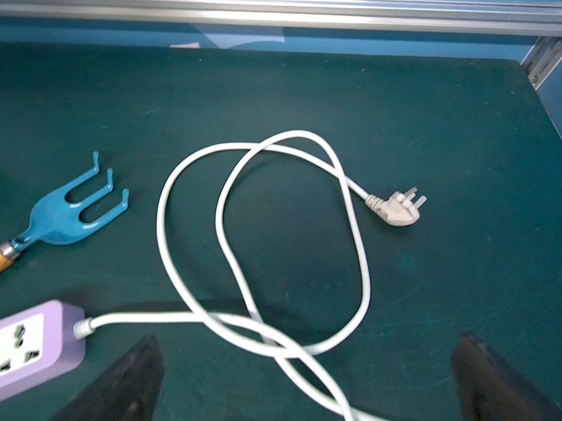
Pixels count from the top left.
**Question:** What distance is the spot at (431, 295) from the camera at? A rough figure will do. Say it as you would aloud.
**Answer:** two hundred ninety-four millimetres

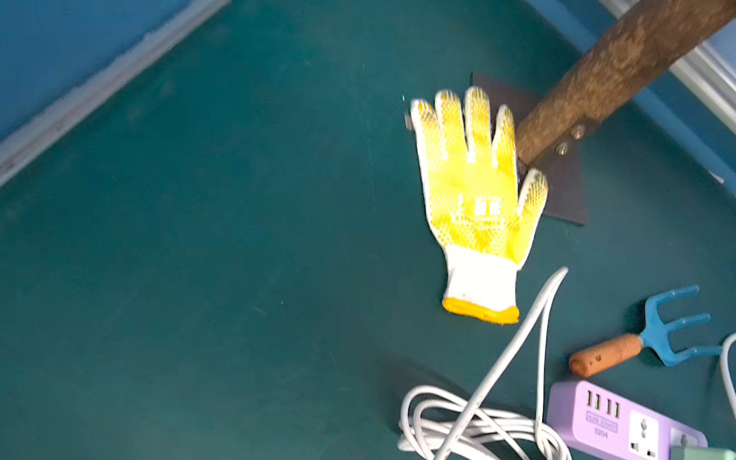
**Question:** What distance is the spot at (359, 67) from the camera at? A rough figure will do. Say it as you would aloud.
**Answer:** three hundred eighty millimetres

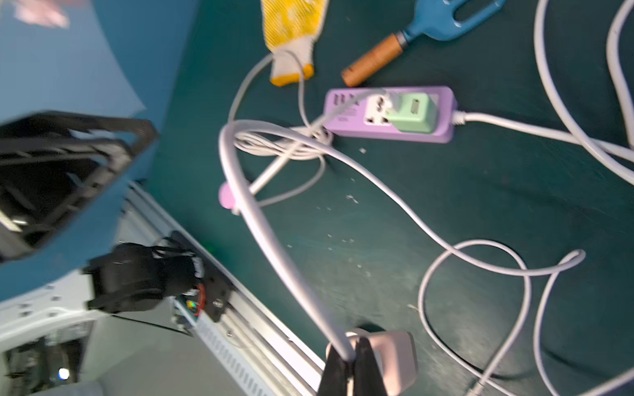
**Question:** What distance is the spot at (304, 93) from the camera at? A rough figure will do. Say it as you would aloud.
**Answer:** four hundred fifteen millimetres

